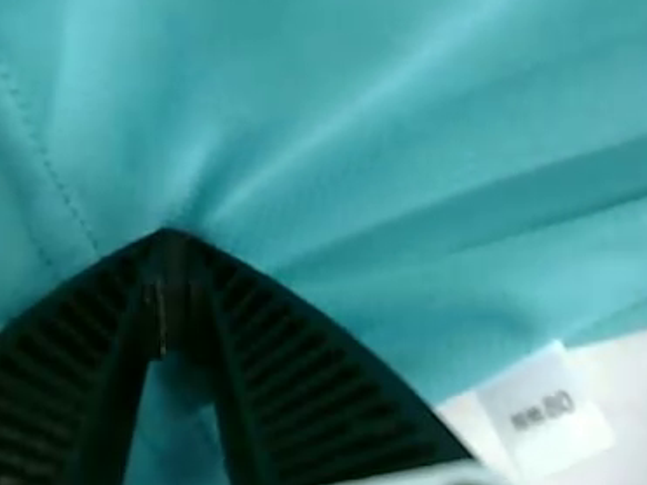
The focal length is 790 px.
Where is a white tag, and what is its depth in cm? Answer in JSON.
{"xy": [550, 424], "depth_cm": 13.1}
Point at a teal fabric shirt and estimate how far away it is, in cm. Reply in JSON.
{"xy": [400, 13], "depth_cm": 11.0}
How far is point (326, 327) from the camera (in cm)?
10.0
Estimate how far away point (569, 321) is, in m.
0.123
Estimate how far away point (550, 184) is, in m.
0.117
